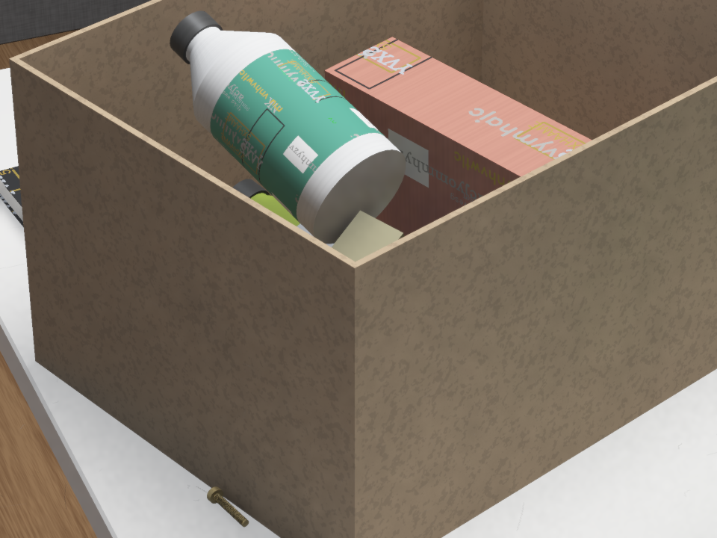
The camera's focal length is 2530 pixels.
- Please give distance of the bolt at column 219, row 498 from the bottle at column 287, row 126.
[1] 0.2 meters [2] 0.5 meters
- 1
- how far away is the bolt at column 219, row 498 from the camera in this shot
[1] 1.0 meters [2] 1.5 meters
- 2
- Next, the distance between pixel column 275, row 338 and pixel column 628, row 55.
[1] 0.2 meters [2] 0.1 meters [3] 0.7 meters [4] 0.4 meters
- 4
